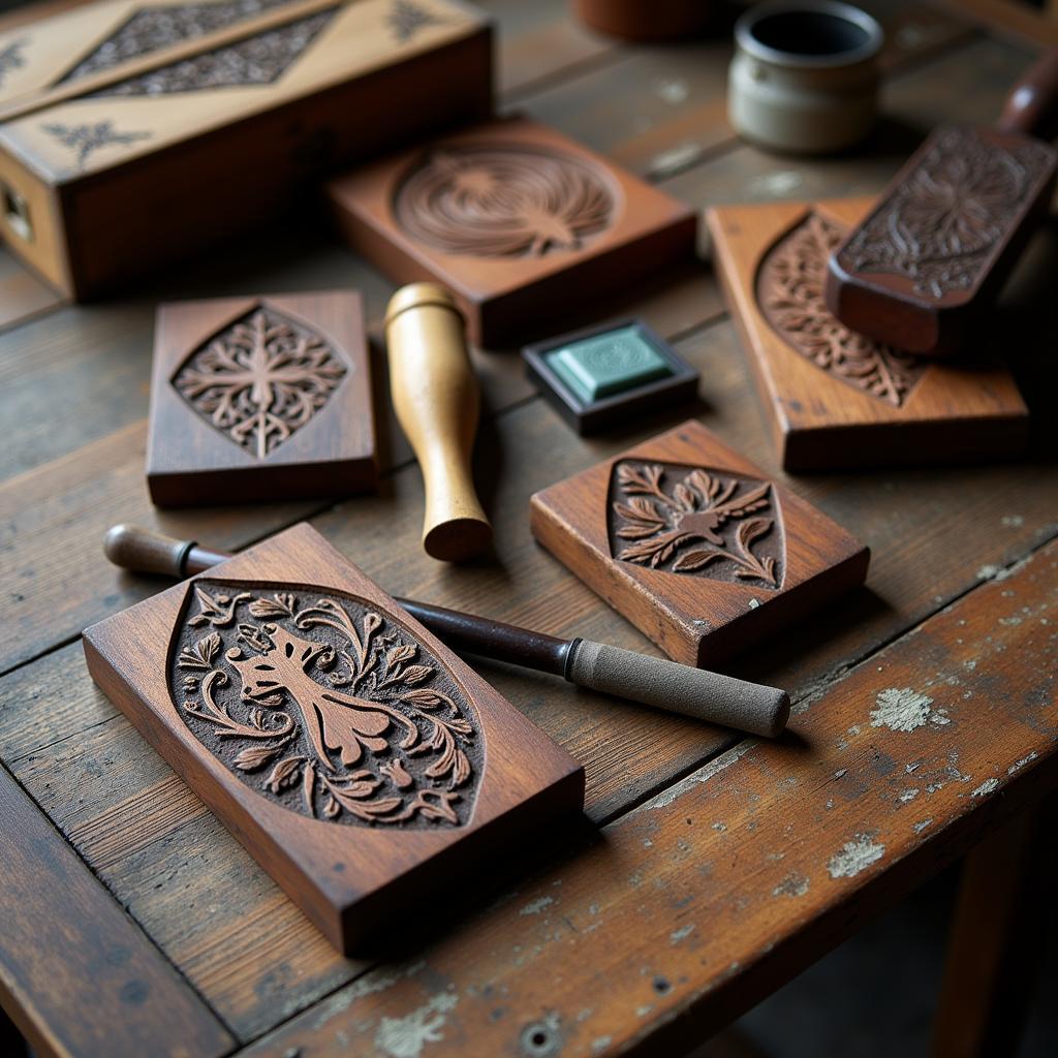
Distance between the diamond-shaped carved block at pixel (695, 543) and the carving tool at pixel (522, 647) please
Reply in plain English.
76 millimeters

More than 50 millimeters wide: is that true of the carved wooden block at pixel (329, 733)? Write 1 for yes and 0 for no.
1

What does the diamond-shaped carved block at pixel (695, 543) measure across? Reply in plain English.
Probably around 79 millimeters.

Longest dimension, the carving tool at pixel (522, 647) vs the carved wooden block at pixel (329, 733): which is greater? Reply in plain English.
The carving tool, at its longest.

